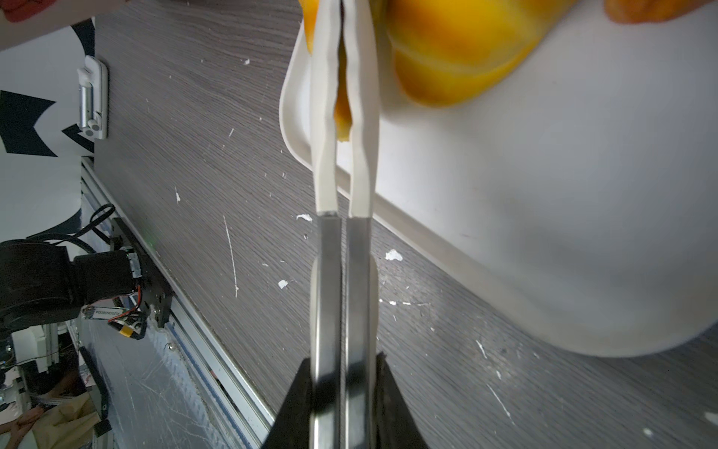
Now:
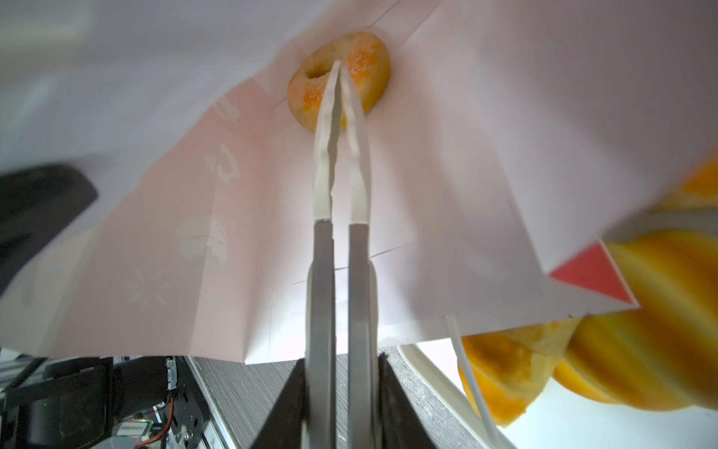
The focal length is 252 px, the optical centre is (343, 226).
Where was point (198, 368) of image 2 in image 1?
[158, 256]
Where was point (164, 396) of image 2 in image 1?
[131, 284]
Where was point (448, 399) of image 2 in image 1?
[337, 182]
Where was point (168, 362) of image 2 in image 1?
[129, 254]
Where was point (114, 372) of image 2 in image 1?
[71, 260]
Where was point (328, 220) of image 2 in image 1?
moved
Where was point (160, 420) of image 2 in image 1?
[134, 307]
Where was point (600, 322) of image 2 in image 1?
out of view
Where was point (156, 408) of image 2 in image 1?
[128, 297]
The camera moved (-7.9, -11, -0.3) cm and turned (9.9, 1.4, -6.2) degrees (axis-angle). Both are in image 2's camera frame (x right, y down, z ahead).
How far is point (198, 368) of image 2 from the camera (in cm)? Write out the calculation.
Match in image 1: (158, 256)
Lens distortion: small, but non-square pixels can throw off triangulation
Estimated depth ≈ 34.1 cm
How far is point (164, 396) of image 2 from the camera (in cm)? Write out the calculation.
Match in image 1: (131, 284)
Lens distortion: small, but non-square pixels can throw off triangulation
Estimated depth ≈ 34.0 cm
